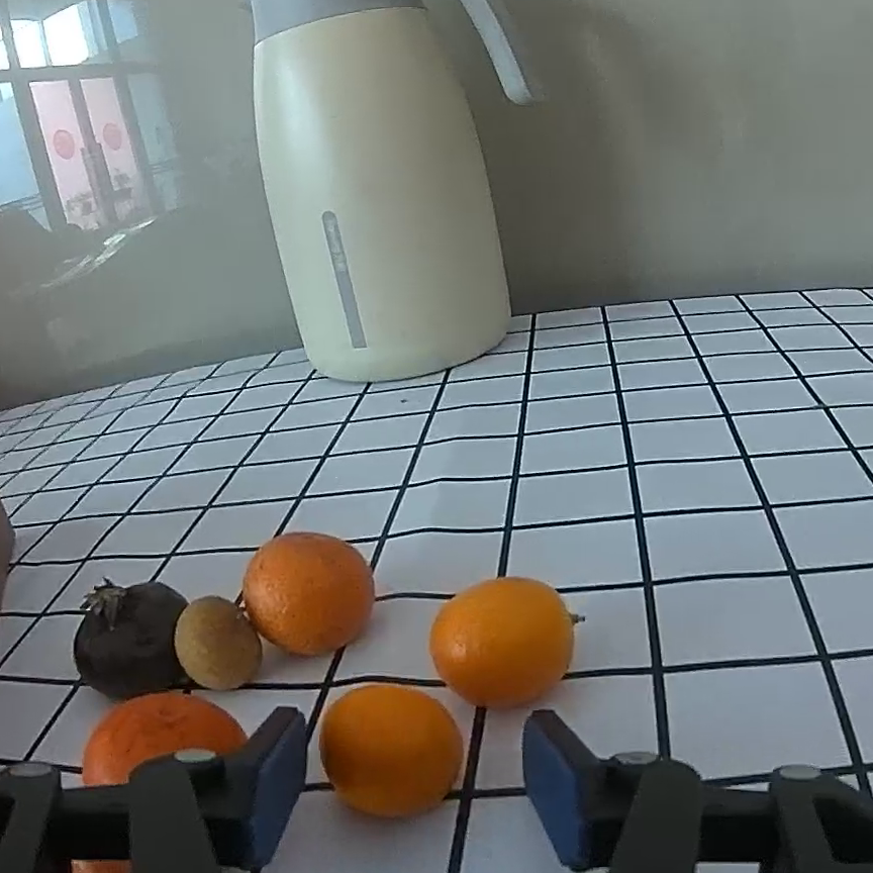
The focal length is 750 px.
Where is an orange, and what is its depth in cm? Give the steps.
Position in the image: (391, 748)
Edges: (392, 684), (392, 816)
Apparent size = 816 - 684 = 132 px
Physical size ~ 3.0 cm
Distance from the camera = focal length * physical size / apparent size = 750 * 3.0 / 132 = 17.0 cm
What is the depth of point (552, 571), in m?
0.243
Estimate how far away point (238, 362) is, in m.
0.544
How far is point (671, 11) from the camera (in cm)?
39.0
